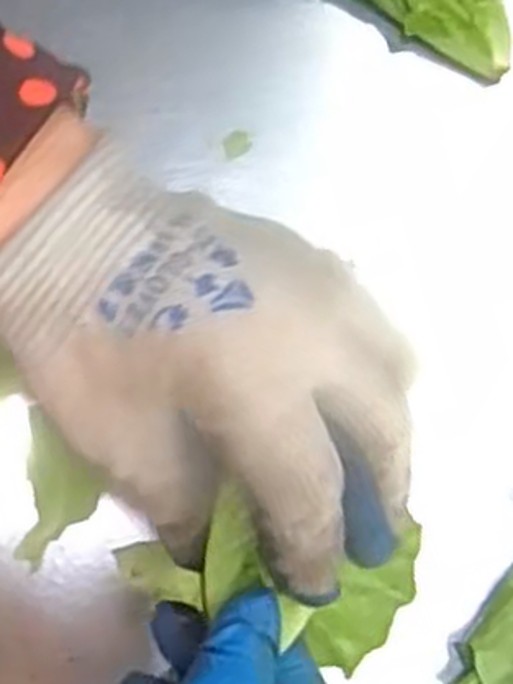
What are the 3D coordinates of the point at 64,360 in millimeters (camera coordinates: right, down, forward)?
(-50, 5, 290)

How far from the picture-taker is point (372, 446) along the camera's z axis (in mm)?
299

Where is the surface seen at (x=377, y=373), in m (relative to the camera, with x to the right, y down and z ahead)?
(0.032, 0.008, 0.301)

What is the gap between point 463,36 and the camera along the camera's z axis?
50.8 centimetres

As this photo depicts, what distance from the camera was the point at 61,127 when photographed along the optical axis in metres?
0.299

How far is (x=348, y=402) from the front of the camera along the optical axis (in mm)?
294

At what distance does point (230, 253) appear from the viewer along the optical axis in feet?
0.947

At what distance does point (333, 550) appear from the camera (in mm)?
307

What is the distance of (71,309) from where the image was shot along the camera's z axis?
28.4 centimetres

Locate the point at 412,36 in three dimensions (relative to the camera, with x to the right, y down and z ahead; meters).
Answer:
(0.073, -0.143, 0.514)

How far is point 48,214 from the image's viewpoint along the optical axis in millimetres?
282

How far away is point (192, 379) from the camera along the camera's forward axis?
10.88 inches
